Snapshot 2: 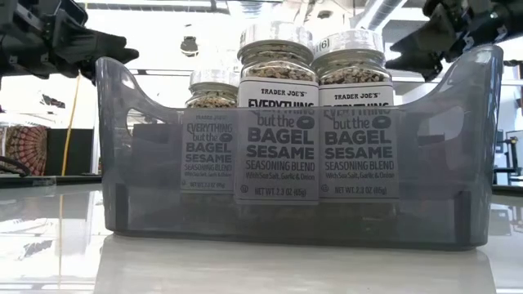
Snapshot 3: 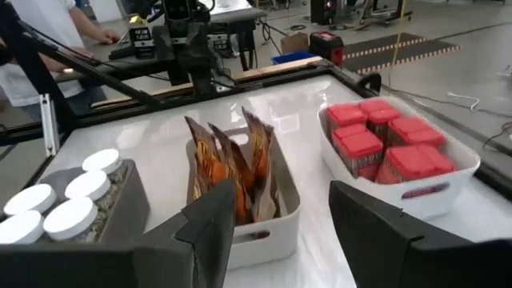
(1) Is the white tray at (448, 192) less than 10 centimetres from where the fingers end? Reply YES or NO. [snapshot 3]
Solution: NO
